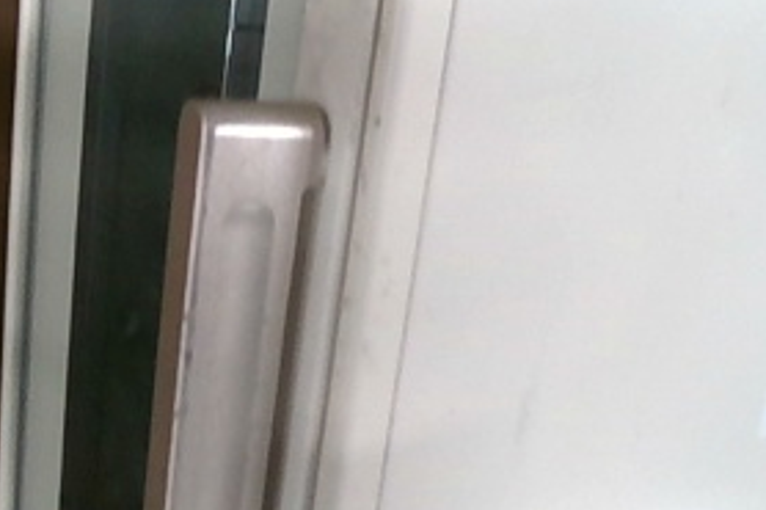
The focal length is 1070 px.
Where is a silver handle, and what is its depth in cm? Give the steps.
Location: (246, 153)
Endpoints: (155, 393), (275, 408)
Size in the image = sqrt((275 - 155)^2 + (408 - 393)^2) = 121 px
Actual size ≈ 2.5 cm
Depth = focal length * actual size / size in the image = 1070 * 2.5 / 121 = 22.1 cm
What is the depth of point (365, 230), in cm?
20.5
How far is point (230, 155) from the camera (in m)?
0.199
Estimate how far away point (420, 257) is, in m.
0.211
